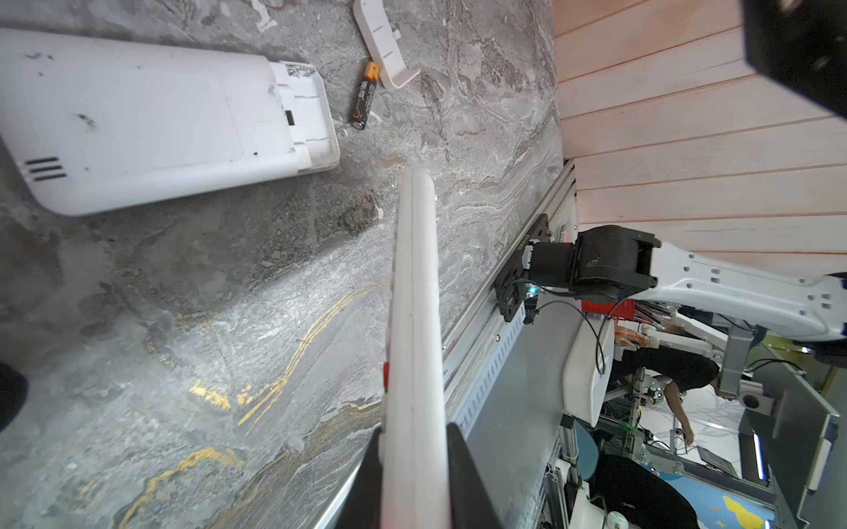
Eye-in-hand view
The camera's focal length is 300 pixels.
The white cover plate located at (385, 41) left of the gripper? (Y/N) Y
Determine which is closer to the fingertips between the long white remote control located at (415, 298) and the shorter white remote located at (160, 124). Looks like the long white remote control.
What lateral and vertical jog brings the TCP onto the line toward the batteries located at (364, 96)? Roughly is fine. Jog 3 cm to the left and 10 cm up.
on the wrist cam picture how far up or down is the white cover plate located at (385, 41) from where the fingers aim
Roughly is fine. Jog 13 cm up.
